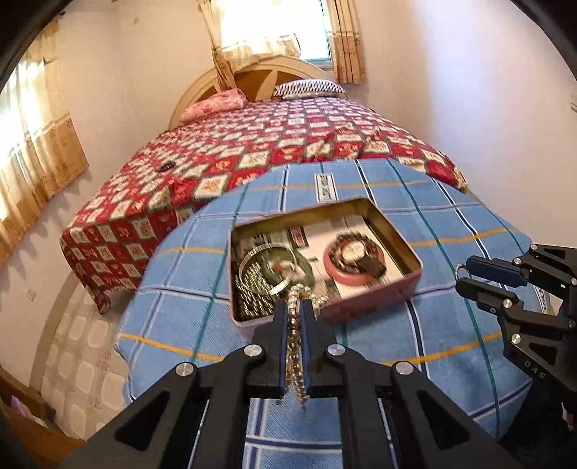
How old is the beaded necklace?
Can't tell from a photo
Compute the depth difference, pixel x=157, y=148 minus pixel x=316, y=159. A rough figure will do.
611 mm
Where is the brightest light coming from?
The window at the back
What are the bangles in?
An open box
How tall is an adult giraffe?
An adult giraffe is usually about 4.3 to 5.5 metres tall.
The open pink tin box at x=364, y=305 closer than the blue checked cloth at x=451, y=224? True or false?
true
